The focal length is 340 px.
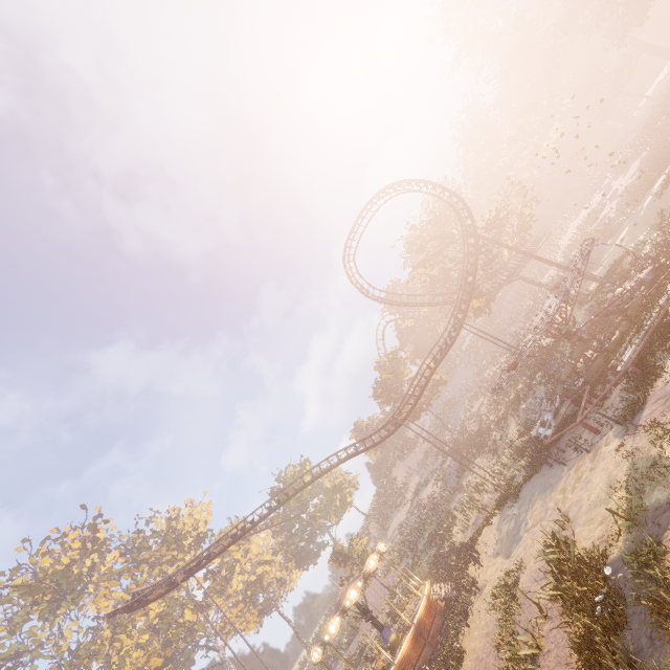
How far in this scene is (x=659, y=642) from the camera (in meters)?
6.19

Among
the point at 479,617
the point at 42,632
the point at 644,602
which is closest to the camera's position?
the point at 644,602

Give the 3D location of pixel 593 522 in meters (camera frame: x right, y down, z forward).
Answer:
(8.11, 5.91, 10.53)

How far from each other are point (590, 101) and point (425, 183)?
176 feet

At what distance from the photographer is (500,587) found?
13.6 m

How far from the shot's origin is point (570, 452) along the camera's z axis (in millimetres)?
16375

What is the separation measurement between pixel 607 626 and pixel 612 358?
36.4 feet

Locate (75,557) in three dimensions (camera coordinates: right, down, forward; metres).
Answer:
(-36.33, 31.19, 46.97)

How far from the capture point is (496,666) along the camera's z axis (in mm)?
10391

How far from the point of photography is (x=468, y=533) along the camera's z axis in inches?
1012

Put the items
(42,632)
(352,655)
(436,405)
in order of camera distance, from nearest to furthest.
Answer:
(352,655)
(42,632)
(436,405)

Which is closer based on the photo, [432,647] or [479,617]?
[479,617]

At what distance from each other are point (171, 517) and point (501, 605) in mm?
57532

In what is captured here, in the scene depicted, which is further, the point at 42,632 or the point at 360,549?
the point at 42,632

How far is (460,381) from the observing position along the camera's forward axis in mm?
66750

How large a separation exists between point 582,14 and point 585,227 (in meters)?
29.8

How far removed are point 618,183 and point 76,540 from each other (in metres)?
91.2

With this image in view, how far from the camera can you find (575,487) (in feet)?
44.4

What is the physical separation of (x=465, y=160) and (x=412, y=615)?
229 feet

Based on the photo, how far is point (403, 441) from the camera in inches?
3076

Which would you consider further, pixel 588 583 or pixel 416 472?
pixel 416 472

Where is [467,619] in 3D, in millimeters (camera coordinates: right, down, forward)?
(6090, 13071, 15406)

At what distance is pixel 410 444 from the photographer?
69625 mm
